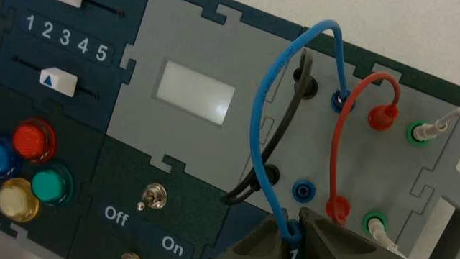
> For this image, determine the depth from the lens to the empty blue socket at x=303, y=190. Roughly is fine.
18 cm.
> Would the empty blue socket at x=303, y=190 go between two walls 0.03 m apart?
Yes.
